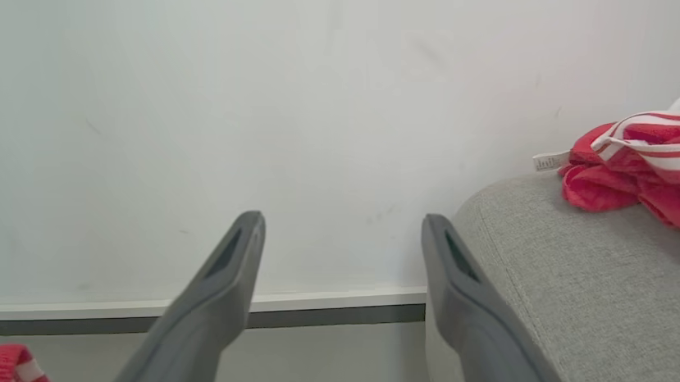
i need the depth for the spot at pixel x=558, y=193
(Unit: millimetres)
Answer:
The camera is 342 mm from the spot at pixel x=558, y=193.
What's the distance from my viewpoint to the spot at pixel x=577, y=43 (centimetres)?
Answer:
The depth is 45.3 cm.
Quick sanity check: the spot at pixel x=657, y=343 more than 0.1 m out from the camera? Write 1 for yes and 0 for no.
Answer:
1
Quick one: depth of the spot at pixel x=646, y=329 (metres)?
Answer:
The depth is 0.214 m.
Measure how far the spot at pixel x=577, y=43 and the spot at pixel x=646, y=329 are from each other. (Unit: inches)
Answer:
That's roughly 14.2 in.
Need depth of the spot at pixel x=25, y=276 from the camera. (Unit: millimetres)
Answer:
I'd say 647 mm.
